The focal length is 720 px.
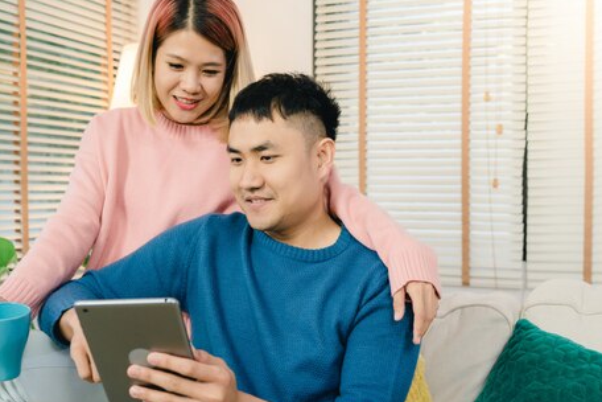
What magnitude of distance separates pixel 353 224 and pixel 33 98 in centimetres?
190

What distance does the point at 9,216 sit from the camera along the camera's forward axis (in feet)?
8.66

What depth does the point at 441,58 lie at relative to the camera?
10.4ft

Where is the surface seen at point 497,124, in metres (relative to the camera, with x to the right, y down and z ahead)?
(0.84, -0.32, 3.09)

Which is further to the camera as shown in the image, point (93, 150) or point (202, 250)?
point (93, 150)

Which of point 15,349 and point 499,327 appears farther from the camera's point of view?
point 499,327

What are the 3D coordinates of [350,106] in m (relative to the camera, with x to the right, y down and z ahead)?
(0.23, -0.43, 3.33)

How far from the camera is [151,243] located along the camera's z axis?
1418 millimetres

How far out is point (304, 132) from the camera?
131 cm

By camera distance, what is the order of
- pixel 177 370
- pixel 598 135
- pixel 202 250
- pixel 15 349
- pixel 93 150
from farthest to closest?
pixel 598 135 > pixel 93 150 > pixel 202 250 > pixel 15 349 > pixel 177 370

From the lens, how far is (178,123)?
1.74 metres

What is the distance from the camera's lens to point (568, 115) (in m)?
3.00

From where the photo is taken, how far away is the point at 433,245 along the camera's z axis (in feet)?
10.5

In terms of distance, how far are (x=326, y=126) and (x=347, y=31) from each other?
2093mm

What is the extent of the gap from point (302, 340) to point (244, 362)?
12 centimetres

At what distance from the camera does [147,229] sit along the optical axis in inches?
65.6

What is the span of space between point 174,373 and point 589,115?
8.19 ft

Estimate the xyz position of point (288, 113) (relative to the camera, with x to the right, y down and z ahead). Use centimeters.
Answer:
(-2, -16, 129)

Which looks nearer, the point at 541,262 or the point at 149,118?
the point at 149,118

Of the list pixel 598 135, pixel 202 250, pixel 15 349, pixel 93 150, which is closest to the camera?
pixel 15 349

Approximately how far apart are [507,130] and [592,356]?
1.67m

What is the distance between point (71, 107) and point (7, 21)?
437 millimetres

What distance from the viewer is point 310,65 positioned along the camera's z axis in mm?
3402
